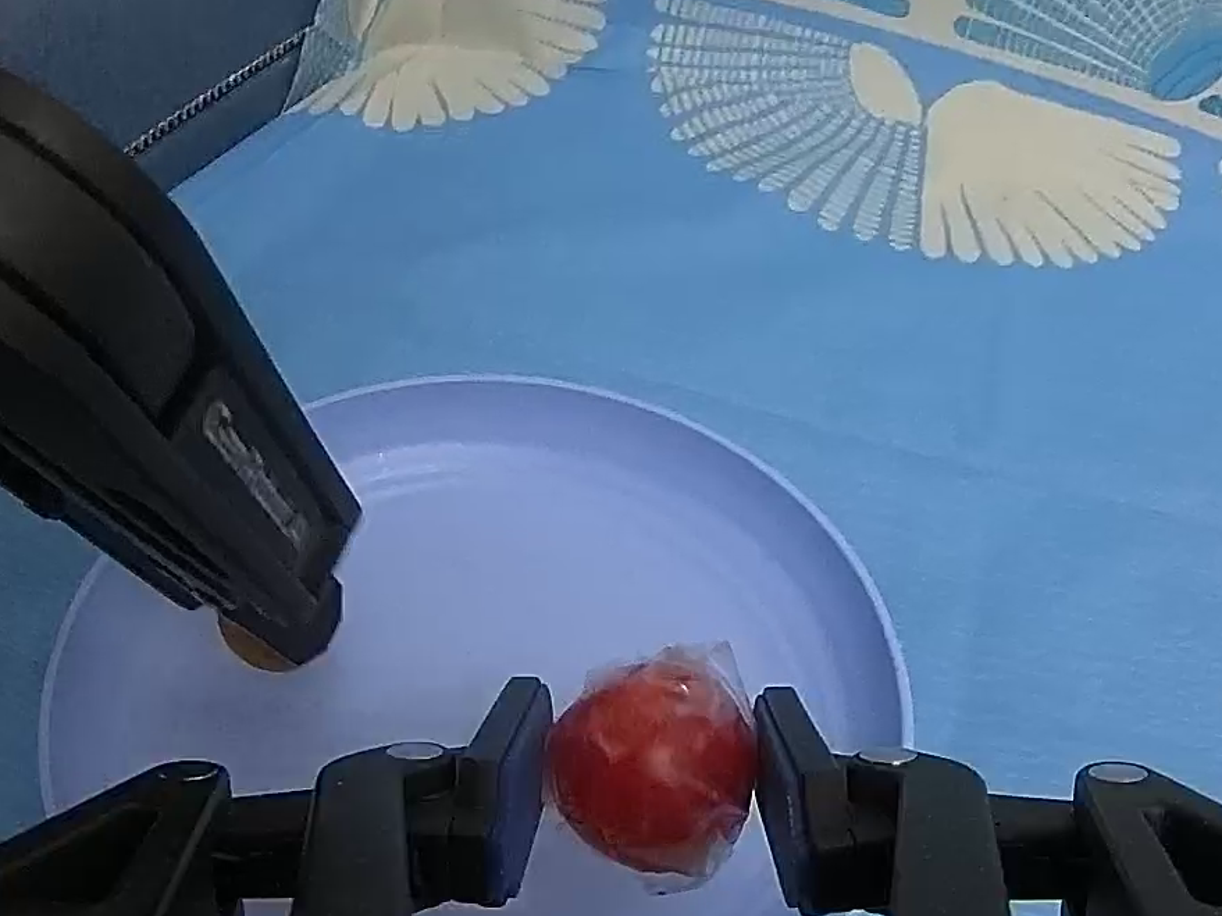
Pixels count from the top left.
Question: When you look at this picture and think about how far things are from the camera, which would you say is nearer, the red fruit at column 649, row 763 or the blue cloth at column 1075, row 476?
A) the red fruit
B) the blue cloth
Answer: A

Question: open gripper how much for the red fruit at column 649, row 763?
A) 3 centimetres
B) 10 centimetres
C) 6 centimetres
D) 4 centimetres
Answer: A

Question: Work out how far the blue cloth at column 1075, row 476 is from the red fruit at column 649, row 763.
A) 24 centimetres
B) 36 centimetres
Answer: A

